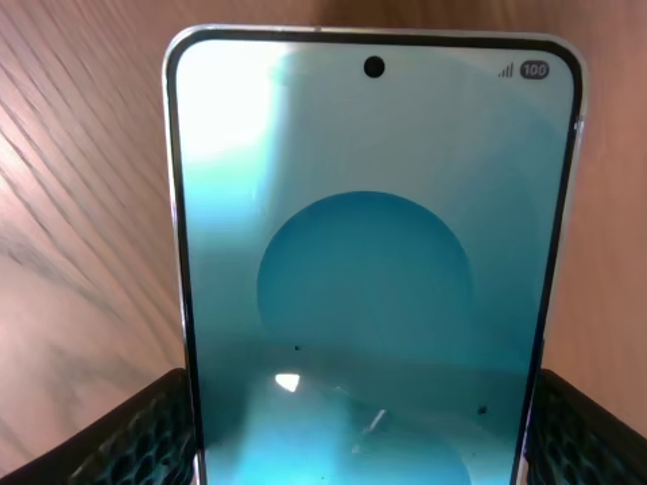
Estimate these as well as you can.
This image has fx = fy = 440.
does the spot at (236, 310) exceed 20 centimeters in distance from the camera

No

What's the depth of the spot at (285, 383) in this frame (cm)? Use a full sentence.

Measured from the camera, the spot at (285, 383) is 8.9 centimeters away.

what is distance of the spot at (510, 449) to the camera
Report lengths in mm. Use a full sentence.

The camera is separated from the spot at (510, 449) by 88 millimeters.

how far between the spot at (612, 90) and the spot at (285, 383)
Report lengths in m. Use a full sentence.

The direct distance between the spot at (612, 90) and the spot at (285, 383) works out to 0.277 meters.

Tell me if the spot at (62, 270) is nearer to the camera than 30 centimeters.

Yes

